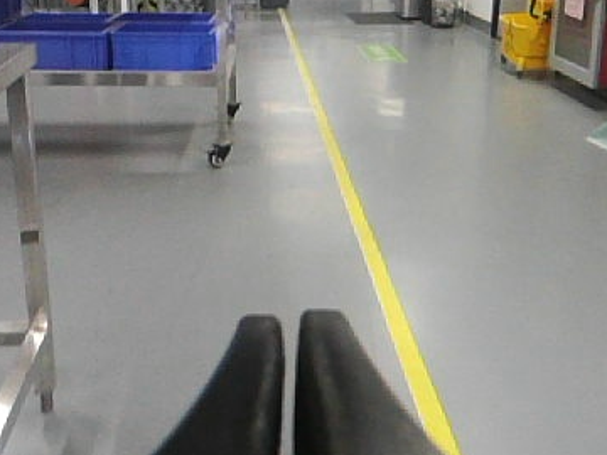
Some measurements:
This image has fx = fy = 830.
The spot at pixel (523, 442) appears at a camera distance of 170 centimetres.
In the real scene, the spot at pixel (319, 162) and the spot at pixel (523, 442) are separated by 189 centimetres, point to point.
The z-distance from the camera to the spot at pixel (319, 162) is 343 centimetres.
